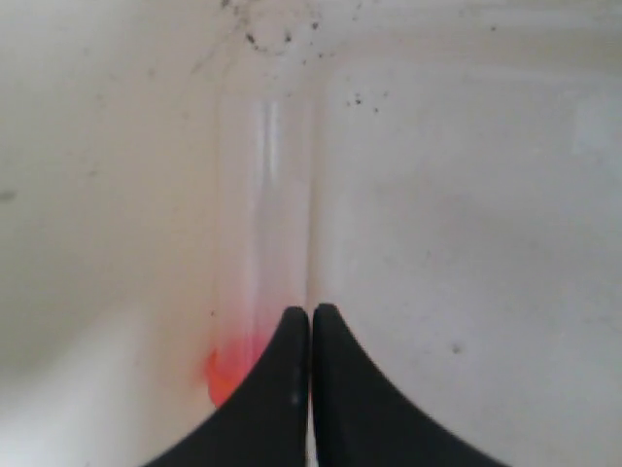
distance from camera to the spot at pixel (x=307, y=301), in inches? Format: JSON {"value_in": 6.7}
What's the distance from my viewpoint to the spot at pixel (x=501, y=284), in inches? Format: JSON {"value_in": 5.7}
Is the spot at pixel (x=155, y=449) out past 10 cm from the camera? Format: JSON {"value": true}
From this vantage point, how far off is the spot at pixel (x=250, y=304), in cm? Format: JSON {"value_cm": 16.8}
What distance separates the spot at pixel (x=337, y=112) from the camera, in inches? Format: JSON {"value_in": 5.9}
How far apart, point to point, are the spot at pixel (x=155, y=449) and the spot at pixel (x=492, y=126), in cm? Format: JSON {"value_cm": 14.1}
